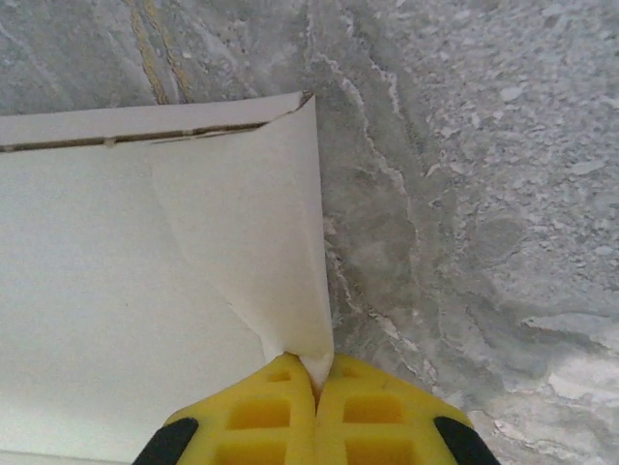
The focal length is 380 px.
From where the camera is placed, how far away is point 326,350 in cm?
9.6

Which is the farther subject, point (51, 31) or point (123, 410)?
point (123, 410)

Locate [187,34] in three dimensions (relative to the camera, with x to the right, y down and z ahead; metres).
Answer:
(-0.027, -0.043, 0.081)

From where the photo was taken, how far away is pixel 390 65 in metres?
0.077

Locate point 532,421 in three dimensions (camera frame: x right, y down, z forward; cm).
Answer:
(6.3, 5.4, 10.7)

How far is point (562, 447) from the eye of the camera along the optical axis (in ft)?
0.356

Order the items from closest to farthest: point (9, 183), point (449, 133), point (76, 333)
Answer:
point (449, 133) < point (9, 183) < point (76, 333)

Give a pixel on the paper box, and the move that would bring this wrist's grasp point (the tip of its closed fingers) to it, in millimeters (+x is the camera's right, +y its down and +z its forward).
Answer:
[98, 321], offset (-69, -7, 26)

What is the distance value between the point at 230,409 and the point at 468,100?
0.250ft

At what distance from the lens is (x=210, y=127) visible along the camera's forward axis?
0.086 m

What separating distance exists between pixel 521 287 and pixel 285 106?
71 mm

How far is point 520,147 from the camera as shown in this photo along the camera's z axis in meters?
0.079

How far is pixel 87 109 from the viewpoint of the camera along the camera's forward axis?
3.60 inches

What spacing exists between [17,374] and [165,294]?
0.080 m

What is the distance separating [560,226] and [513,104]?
0.030m

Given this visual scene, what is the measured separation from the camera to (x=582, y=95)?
7.4cm

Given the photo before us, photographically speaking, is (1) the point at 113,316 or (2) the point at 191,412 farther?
(1) the point at 113,316

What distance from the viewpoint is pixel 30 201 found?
10.3 centimetres
